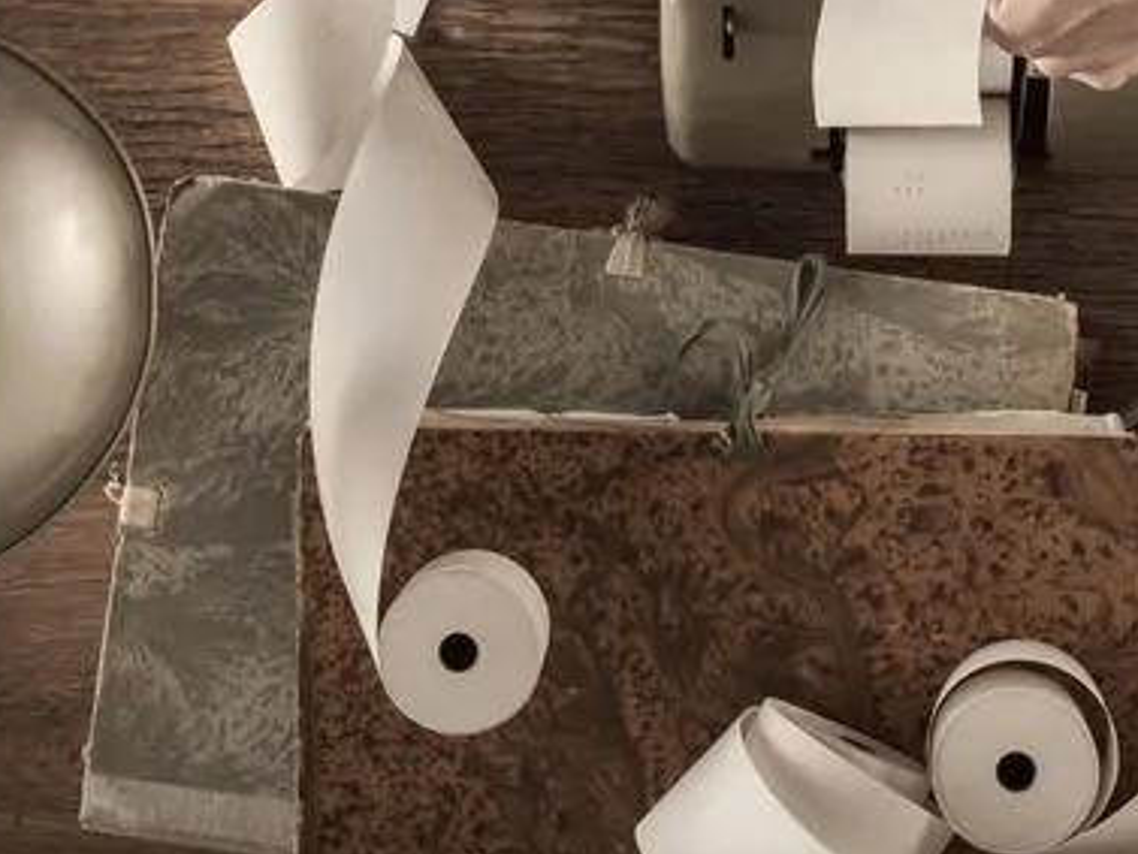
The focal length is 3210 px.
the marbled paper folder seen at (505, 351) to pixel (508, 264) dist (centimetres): 3
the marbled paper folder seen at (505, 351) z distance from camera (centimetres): 124
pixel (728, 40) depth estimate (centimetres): 122
